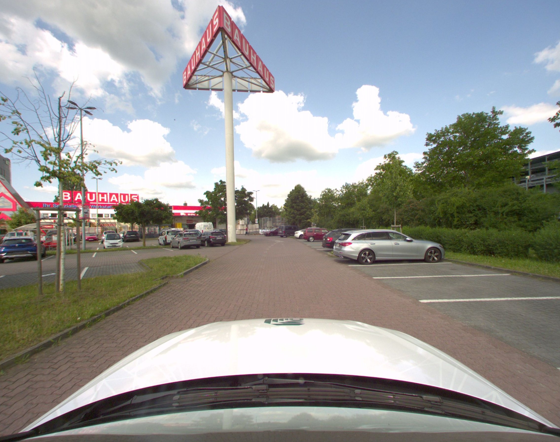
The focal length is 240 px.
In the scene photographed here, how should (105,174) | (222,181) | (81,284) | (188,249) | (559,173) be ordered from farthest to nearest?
(559,173)
(222,181)
(188,249)
(81,284)
(105,174)

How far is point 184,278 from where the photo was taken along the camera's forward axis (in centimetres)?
749

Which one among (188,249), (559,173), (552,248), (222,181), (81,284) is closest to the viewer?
(81,284)

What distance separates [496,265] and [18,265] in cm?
2278

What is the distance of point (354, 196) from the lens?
52.8 meters

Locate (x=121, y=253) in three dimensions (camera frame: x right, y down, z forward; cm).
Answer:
(-1257, 257, 1890)

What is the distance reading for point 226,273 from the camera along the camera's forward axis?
8.20m

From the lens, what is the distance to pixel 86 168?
17.2 feet

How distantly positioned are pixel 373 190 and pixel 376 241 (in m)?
33.9

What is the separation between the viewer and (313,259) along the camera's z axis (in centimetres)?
1197

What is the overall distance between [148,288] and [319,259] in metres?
7.77

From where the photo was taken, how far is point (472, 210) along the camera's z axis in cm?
1555

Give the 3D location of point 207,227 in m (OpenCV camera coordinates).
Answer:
(-11.81, 1.11, 38.92)

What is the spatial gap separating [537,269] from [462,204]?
1001cm

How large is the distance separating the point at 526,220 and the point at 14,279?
78.5 ft

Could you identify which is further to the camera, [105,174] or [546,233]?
[546,233]

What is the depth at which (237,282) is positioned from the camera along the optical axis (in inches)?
273

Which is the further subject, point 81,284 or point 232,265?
point 232,265

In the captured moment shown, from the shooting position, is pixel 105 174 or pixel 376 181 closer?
pixel 105 174

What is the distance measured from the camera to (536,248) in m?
8.59

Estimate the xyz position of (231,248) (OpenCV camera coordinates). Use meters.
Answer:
(-4.00, 2.23, 19.41)

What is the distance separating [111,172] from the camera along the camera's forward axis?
5729 mm

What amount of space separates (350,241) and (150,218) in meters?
19.2
